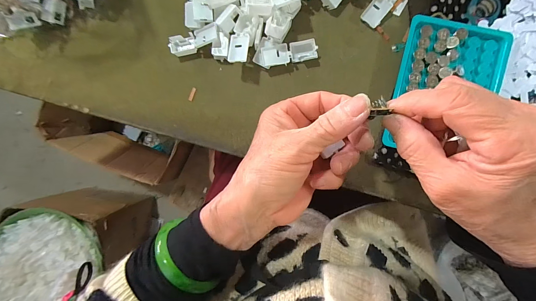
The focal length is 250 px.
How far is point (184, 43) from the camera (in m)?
0.259
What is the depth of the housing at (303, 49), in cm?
25.5
